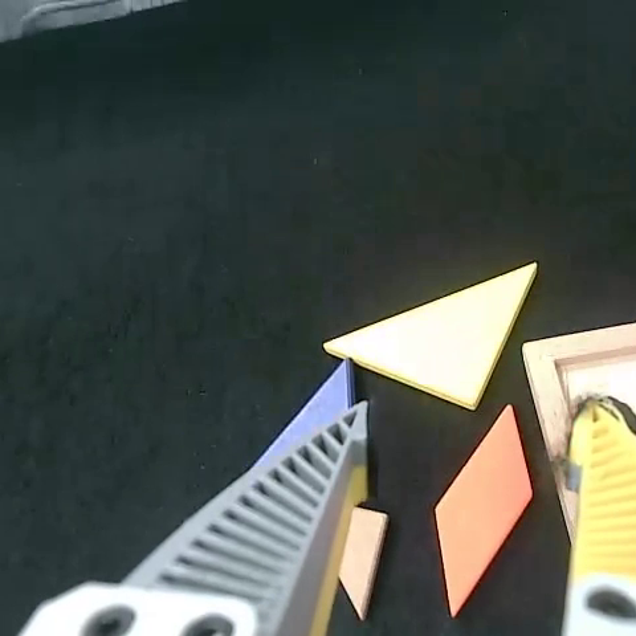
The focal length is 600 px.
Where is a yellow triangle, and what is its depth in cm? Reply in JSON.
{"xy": [439, 347], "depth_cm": 23.8}
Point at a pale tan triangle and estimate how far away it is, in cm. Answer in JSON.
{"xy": [369, 524], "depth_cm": 21.1}
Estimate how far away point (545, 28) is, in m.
0.31
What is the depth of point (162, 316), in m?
0.27
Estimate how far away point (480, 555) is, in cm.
20.2
